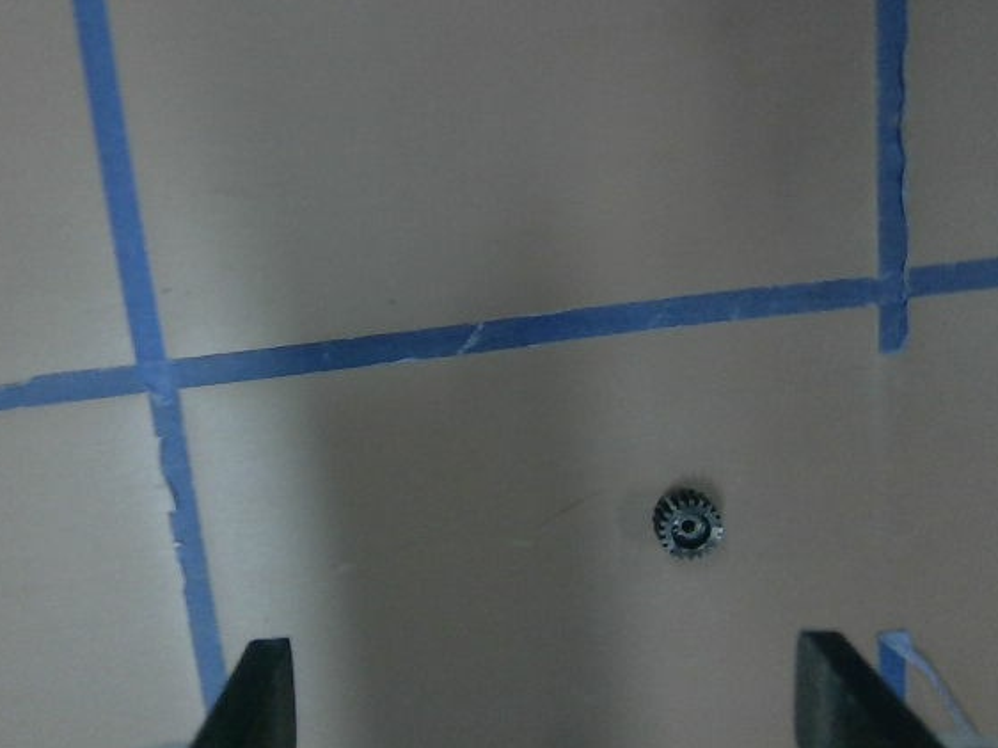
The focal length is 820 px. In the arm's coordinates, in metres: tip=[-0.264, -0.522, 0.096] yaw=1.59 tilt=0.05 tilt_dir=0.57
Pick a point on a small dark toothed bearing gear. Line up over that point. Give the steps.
Small dark toothed bearing gear: pixel (686, 517)
Spot straight below the gripper: (505, 471)
Error right in the image ≈ 0.061 m
Error up in the image ≈ -0.017 m
Image right, in the arm's axes = (cos(yaw), sin(yaw)) = (cos(1.59), sin(1.59)) = (-0.019, 1.000)
Image up, in the arm's axes = (-sin(yaw), cos(yaw)) = (-1.000, -0.019)
Move = error right × image right + error up × image up = 0.061 × (-0.019, 1.000) + (-0.017) × (-1.000, -0.019) = (0.016, 0.061) m
New position = tip + move = (-0.264, -0.522) + (0.016, 0.061) = (-0.248, -0.461) m
Distance to move = √(0.016² + 0.061²) = 0.063 m
Lined up before the move (within 0.02 m)? 0.063 ≥ 0.02, so no
